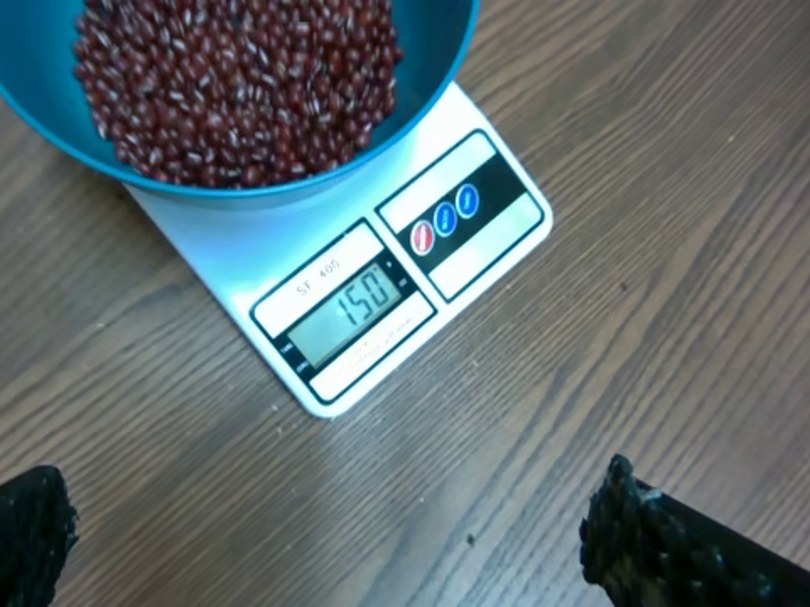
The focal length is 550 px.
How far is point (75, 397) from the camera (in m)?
0.24
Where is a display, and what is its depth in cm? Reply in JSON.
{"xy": [368, 295], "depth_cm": 24.9}
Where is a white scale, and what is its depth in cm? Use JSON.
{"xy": [343, 272], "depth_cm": 24.6}
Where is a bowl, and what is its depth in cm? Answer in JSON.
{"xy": [21, 34], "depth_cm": 19.1}
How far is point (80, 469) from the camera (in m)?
0.24
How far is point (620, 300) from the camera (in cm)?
27.9
